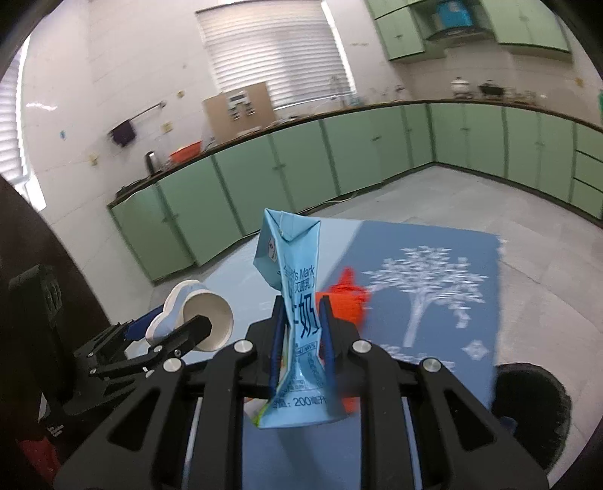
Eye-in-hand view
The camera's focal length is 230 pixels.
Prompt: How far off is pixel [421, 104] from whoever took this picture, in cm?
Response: about 185.7 centimeters

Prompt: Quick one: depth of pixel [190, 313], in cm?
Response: about 16.4 centimeters

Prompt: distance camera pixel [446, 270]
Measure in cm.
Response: about 34.1 centimeters

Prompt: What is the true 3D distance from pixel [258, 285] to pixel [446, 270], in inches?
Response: about 14.1 inches

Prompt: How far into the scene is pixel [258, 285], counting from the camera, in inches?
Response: about 18.0 inches

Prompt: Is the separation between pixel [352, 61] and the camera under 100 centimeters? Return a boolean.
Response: false

